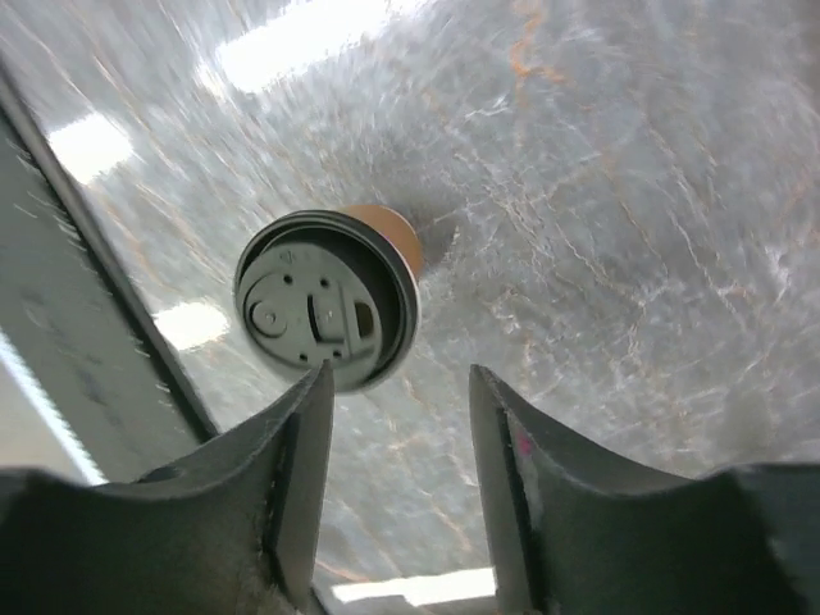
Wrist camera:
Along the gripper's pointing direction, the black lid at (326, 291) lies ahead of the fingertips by 66 mm.
